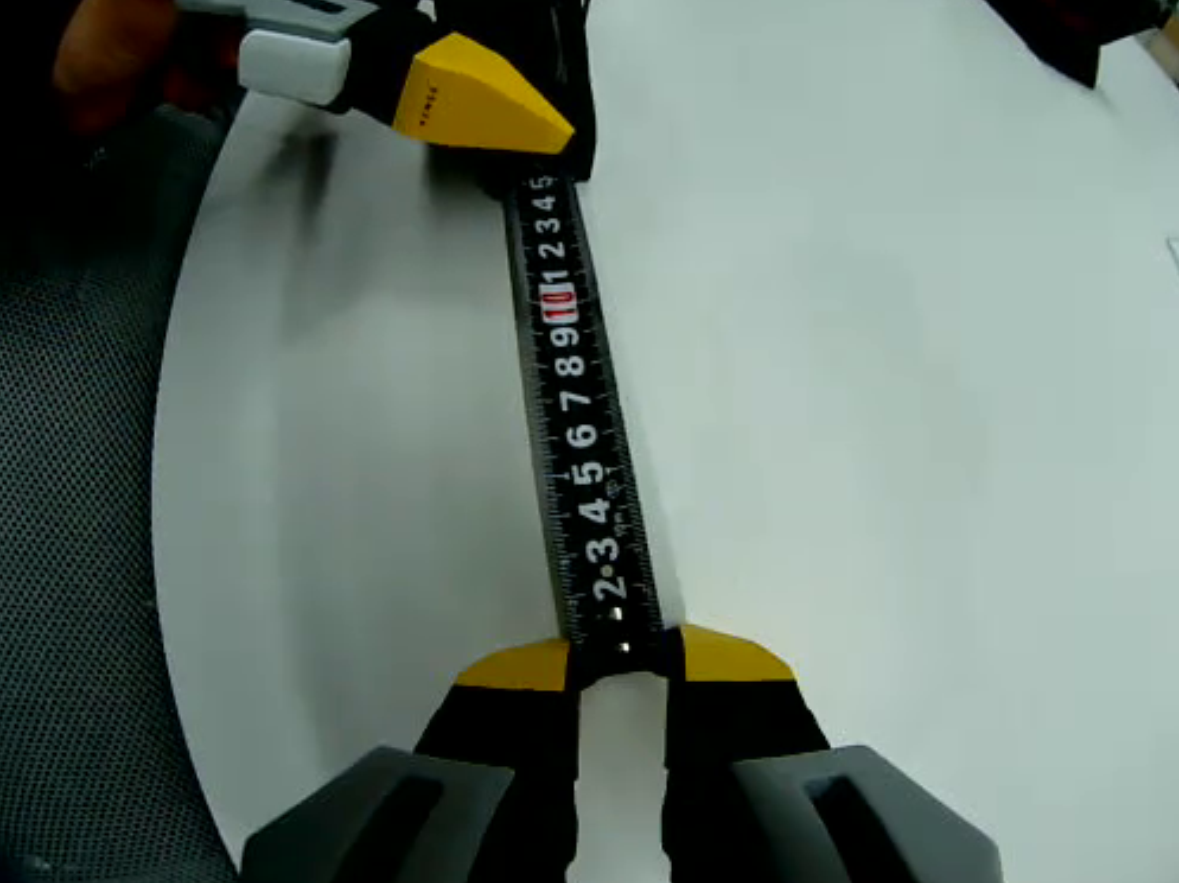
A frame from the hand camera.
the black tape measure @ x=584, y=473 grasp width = 2.2 centimetres
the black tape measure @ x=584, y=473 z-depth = 11.6 centimetres
